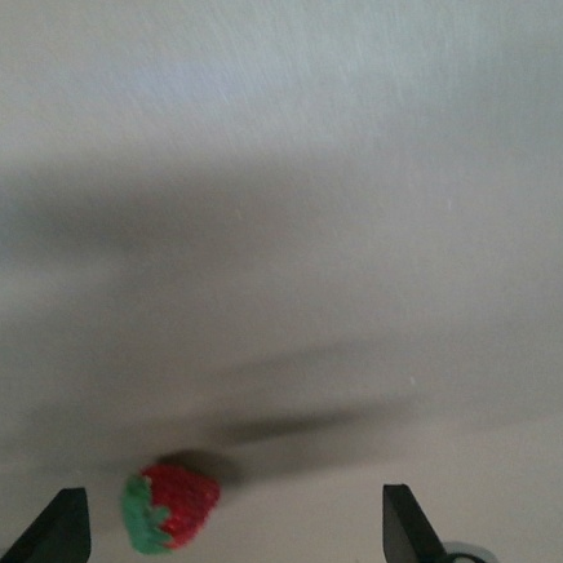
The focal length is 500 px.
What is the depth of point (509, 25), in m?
0.149
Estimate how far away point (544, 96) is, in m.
0.156
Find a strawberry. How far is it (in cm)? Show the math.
Position in the image: (169, 500)
Opposite edges: (123, 495), (201, 525)
Apparent size = sqrt((201 - 123)**2 + (525 - 495)**2) = 84 px
True size ~ 3.1 cm
Distance from the camera = focal length * true size / apparent size = 500 * 3.1 / 84 = 18.5 cm
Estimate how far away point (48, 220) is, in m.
0.161
